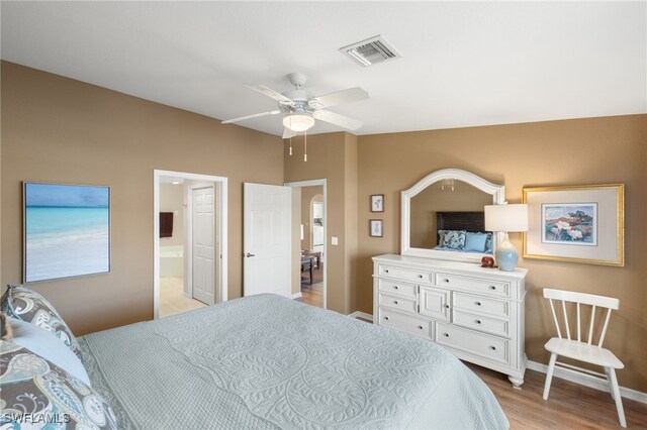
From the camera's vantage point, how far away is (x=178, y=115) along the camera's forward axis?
10.9 ft

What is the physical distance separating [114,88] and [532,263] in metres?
4.40

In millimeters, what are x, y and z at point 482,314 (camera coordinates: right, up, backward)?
(1503, -940, -2820)

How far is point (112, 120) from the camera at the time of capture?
2.83 metres

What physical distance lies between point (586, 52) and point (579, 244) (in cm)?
178

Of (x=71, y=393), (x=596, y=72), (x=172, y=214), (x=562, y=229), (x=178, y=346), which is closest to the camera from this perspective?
(x=71, y=393)

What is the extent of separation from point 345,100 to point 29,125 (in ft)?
8.29

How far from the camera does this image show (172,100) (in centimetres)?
302

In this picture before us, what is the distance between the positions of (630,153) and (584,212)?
1.98 feet

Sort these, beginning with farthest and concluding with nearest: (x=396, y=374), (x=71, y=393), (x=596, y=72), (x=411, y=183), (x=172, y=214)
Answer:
1. (x=172, y=214)
2. (x=411, y=183)
3. (x=596, y=72)
4. (x=396, y=374)
5. (x=71, y=393)

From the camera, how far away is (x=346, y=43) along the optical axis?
1853 millimetres

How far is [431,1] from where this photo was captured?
4.86ft

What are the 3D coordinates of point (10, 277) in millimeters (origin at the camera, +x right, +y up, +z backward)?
(-2411, -479, -2303)

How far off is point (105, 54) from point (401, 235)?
3370mm

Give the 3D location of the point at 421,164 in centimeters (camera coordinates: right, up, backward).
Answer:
(122, 64, -373)

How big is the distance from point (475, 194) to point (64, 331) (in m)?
3.56

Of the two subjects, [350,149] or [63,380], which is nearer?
[63,380]

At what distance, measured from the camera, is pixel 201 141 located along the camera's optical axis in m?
3.55

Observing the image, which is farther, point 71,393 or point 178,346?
point 178,346

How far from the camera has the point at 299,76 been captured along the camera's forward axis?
88.6 inches

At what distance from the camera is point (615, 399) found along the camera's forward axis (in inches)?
88.4

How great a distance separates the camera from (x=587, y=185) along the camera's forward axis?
277 cm

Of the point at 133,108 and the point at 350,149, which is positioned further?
the point at 350,149
